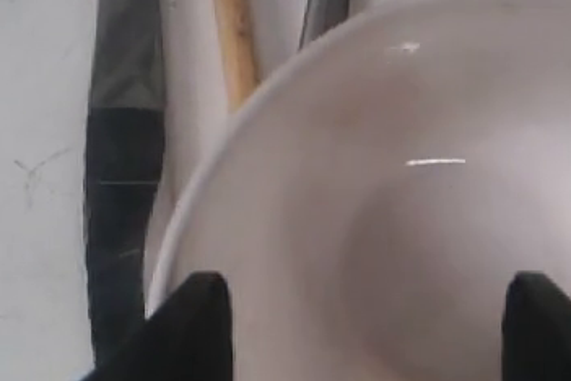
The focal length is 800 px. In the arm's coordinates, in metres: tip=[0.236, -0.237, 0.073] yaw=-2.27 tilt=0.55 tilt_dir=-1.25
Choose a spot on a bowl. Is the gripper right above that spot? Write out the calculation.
Bowl: pixel (542, 170)
Where the gripper would land: (313, 302)
Error right in the picture ≈ 0.048 m
Error up in the picture ≈ 0.026 m
Picture right, in the arm's axes = (cos(yaw), sin(yaw)) = (cos(-2.27), sin(-2.27)) = (-0.644, -0.765)
Picture up, in the arm's axes = (-sin(yaw), cos(yaw)) = (0.765, -0.644)
Move = error right × picture right + error up × picture up = 0.048 × (-0.644, -0.765) + 0.026 × (0.765, -0.644) = (-0.011, -0.053) m
New position = tip + move = (0.236, -0.237) + (-0.011, -0.053) = (0.225, -0.290) m
Length of the move = √((-0.011)² + (-0.053)²) = 0.054 m
Lined up (within 0.02 m)? 0.054 ≥ 0.02, so no
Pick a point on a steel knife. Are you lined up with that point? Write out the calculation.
Steel knife: pixel (122, 70)
Where the gripper would land: (313, 302)
Error right in the picture ≈ -0.036 m
Error up in the picture ≈ 0.044 m
Picture right, in the arm's axes = (cos(yaw), sin(yaw)) = (cos(-2.27), sin(-2.27)) = (-0.644, -0.765)
Picture up, in the arm's axes = (-sin(yaw), cos(yaw)) = (0.765, -0.644)
Move = error right × picture right + error up × picture up = -0.036 × (-0.644, -0.765) + 0.044 × (0.765, -0.644) = (0.057, -0.001) m
New position = tip + move = (0.236, -0.237) + (0.057, -0.001) = (0.293, -0.238) m
Length of the move = √(0.057² + (-0.001)²) = 0.057 m
Lined up (within 0.02 m)? 0.057 ≥ 0.02, so no
